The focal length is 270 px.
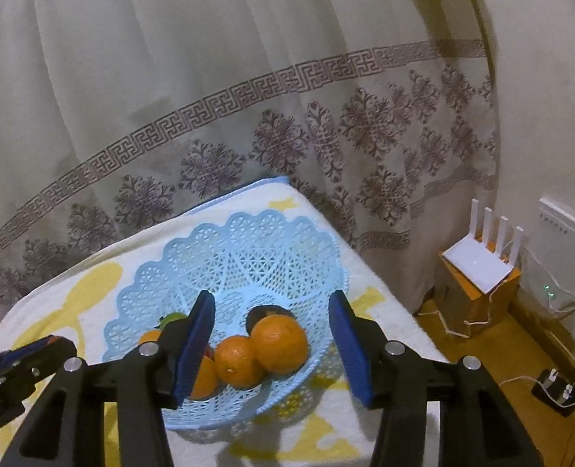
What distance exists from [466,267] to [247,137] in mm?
738

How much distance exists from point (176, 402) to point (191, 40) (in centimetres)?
53.0

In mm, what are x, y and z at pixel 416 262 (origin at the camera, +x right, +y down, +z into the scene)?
(418, 94, 799)

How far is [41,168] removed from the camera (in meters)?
0.373

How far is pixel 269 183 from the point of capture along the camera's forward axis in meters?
0.460

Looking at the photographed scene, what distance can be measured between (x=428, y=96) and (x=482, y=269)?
20.93 inches

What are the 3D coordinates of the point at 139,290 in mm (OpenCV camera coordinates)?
(-150, 58, 240)

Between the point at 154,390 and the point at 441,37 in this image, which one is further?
the point at 441,37

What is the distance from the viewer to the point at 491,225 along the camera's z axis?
0.696m

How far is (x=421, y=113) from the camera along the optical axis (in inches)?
23.18

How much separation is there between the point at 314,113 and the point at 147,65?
0.321 m

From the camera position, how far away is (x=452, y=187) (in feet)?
2.381

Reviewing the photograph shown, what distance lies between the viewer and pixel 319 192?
572 mm

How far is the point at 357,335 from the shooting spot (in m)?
0.090

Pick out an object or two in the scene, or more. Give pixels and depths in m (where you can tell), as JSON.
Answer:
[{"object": "cream curtain", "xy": [184, 95], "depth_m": 0.425}, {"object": "white router", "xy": [481, 264], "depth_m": 0.688}, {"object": "basket", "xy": [246, 249], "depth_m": 0.281}, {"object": "orange box", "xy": [474, 301], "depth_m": 0.635}, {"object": "charger", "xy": [557, 385]}]

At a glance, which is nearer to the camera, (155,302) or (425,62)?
(155,302)

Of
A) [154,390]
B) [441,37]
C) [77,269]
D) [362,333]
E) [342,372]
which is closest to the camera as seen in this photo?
[154,390]

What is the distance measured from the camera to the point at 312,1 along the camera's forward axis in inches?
13.42
